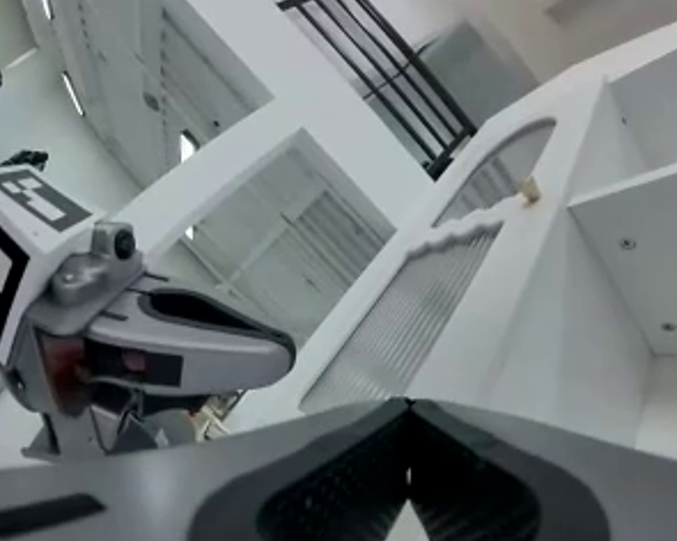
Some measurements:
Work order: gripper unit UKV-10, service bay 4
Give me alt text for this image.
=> Tilted view of robot grippers near a white cabinet in a bright indoor space.
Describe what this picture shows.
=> A tilted wrist-camera view of a white cabinet with a ribbed panel and open shelves, with grey gripper jaws along the bottom and another robot gripper at the left.
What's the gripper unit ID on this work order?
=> The gripper unit is UKV-10.
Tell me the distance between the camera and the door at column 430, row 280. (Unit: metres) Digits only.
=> 0.37
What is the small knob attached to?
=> The white cabinet door
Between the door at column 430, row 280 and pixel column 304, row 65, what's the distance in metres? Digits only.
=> 1.92
